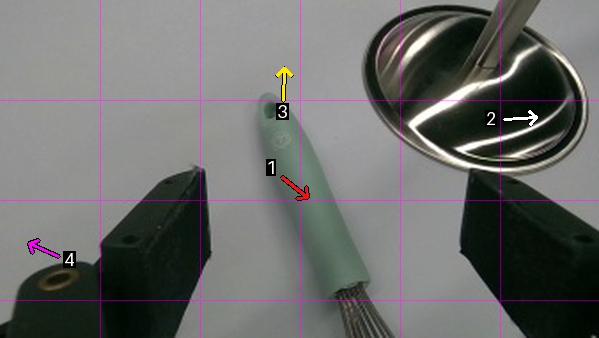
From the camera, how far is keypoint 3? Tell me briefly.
10.3 inches.
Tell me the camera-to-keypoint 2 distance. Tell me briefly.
About 9.5 inches from the camera.
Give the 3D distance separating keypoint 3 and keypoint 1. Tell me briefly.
Just about 4.3 inches.
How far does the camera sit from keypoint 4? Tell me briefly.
Depth: 7.7 inches.
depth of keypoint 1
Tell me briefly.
Roughly 7.4 inches from the viewpoint.
